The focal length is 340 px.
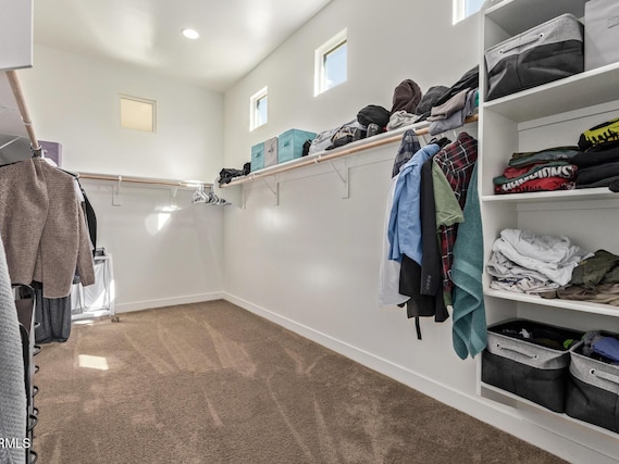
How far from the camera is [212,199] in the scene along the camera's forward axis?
446cm

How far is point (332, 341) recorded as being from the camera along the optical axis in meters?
2.90

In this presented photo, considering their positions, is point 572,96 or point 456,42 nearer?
point 572,96

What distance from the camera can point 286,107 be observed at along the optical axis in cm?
358

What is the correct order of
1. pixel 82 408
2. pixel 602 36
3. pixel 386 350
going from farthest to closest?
pixel 386 350, pixel 82 408, pixel 602 36

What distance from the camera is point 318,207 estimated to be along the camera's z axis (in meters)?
3.09

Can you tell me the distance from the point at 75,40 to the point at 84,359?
3248mm

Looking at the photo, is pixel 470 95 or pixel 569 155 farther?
pixel 470 95

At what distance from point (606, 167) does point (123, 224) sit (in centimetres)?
445

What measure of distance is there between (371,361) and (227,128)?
12.2ft

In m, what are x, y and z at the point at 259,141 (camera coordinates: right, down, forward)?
(-0.61, -1.10, 4.12)

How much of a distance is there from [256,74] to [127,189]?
84.3 inches

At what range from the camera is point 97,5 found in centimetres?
297

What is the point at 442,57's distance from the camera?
2.16 meters

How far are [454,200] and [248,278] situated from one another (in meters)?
3.13

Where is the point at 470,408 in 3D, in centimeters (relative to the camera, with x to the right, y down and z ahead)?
(91, 100, 195)

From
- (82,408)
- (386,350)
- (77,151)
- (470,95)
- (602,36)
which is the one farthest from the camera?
(77,151)

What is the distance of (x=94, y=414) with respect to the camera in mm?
1875

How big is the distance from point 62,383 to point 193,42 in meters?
3.34

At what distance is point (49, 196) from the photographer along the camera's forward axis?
1550 millimetres

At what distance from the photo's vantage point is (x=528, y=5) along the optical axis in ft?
4.82

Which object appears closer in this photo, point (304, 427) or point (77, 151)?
point (304, 427)

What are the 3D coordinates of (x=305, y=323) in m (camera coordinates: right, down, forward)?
(-0.04, 0.88, 3.25)
